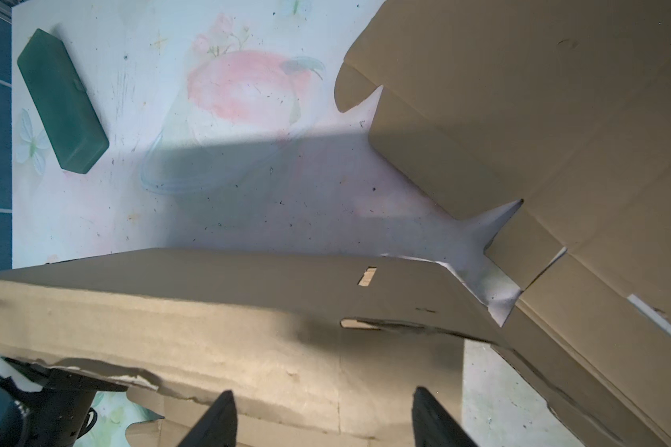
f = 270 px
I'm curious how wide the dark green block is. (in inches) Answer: 2.9 inches or so.
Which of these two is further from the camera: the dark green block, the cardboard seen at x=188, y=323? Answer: The dark green block is the more distant one.
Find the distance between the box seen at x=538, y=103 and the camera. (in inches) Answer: Looks like 8.7 inches.
